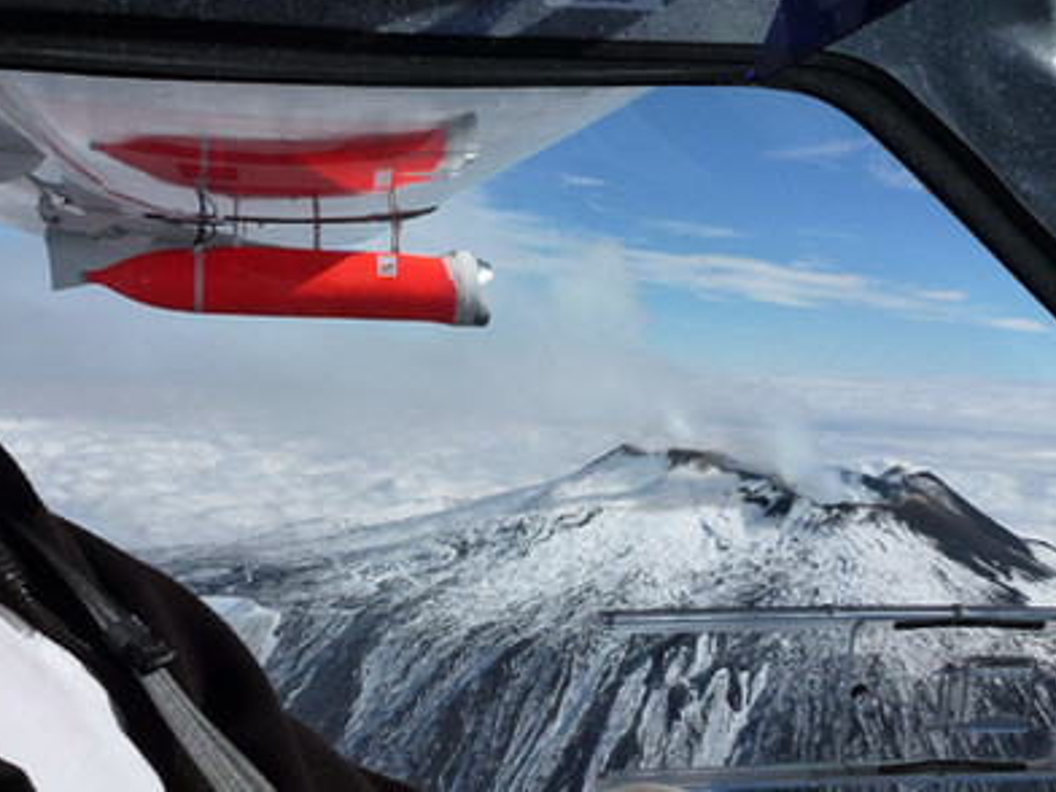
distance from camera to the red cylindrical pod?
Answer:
2.48 meters
